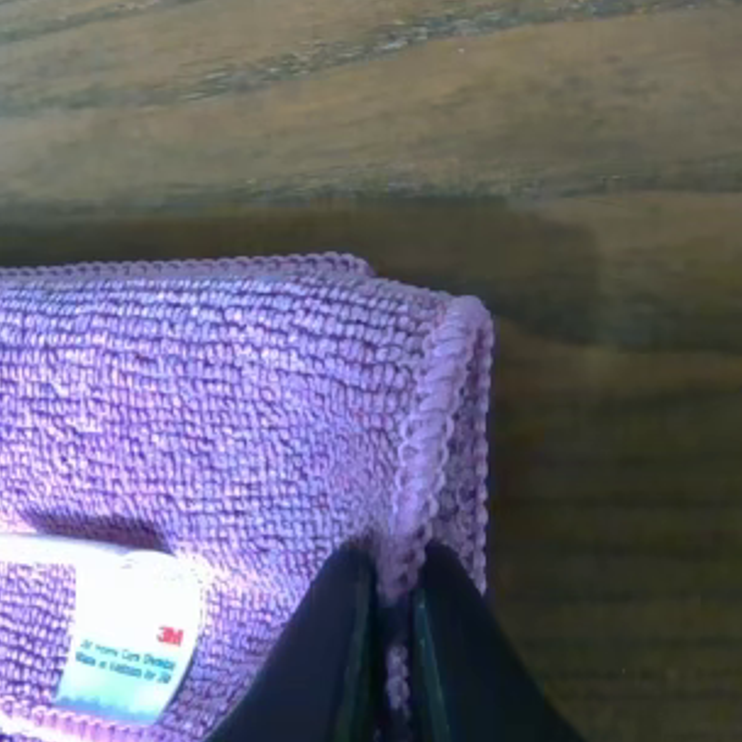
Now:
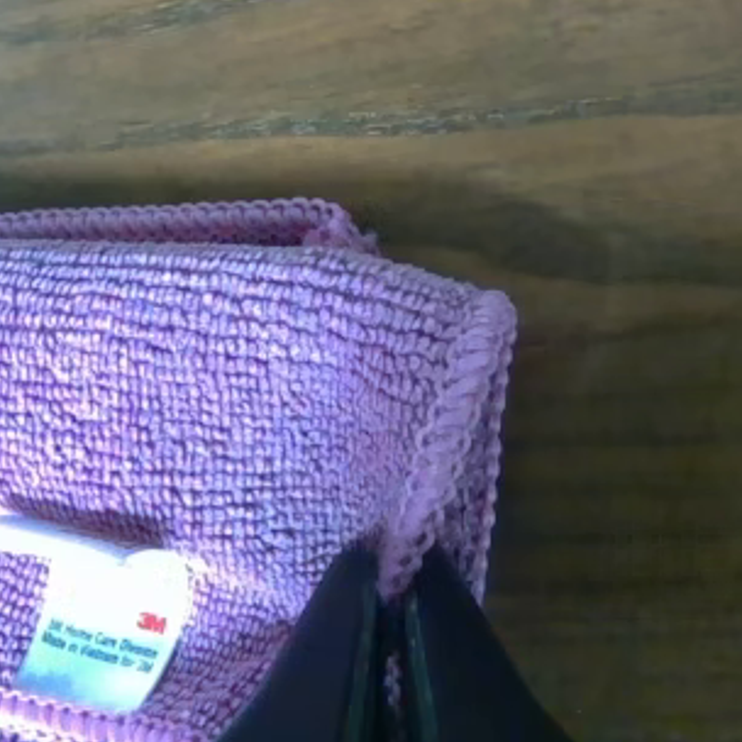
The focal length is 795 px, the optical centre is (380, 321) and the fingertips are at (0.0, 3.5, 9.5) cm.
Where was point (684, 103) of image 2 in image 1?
[710, 181]
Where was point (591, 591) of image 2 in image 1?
[618, 649]
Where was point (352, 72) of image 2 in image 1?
[393, 143]
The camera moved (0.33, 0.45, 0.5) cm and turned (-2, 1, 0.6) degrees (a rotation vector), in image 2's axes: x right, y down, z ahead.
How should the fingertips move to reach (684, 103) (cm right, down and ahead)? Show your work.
Match in image 1: (710, 181)
Lens distortion: small
Without the rotation = (710, 181) rotated by (2, -1, -0.6) degrees = (694, 150)
Disparity in y = 150 − 103 = 47 px
Pixels from centre = 150 − 321 = -171 px
Depth = (focal length × move down − pixels from centre × move ahead) / disparity = (795 × 0.45 − (-171) × 0.5) / 47 = (357.75 − (-85.5)) / 47 = 443.25 / 47 = 9.4 cm
Right of the camera = (x − centre x) × depth / focal length = (684 − 380) × 9.4 / 795 = 3.6 cm
Down from the camera = (y − centre y) × depth / focal length = (103 − 321) × 9.4 / 795 = -2.6 cm
From the fingertips = (right, down, depth) − fingertips = (3.6, -2.6, 9.4) − (0.0, 3.5, 9.5) = (3.6, -6.1, -0.1) cm
Between the fingers? no
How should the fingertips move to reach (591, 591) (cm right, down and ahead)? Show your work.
Match in image 1: (618, 649)
Lens distortion: small
Without the rotation = (618, 649) rotated by (2, -1, -0.6) degrees = (603, 613)
Disparity in y = 613 − 591 = 22 px
Pixels from centre = 613 − 321 = 292 px
Depth = (focal length × move down − pixels from centre × move ahead) / disparity = (795 × 0.45 − 292 × 0.5) / 22 = (357.75 − 146) / 22 = 211.75 / 22 = 9.6 cm
Right of the camera = (x − centre x) × depth / focal length = (591 − 380) × 9.6 / 795 = 2.5 cm
Down from the camera = (y − centre y) × depth / focal length = (591 − 321) × 9.6 / 795 = 3.3 cm
From the fingertips = (right, down, depth) − fingertips = (2.5, 3.3, 9.6) − (0.0, 3.5, 9.5) = (2.5, -0.2, 0.1) cm
Between the fingers? maybe
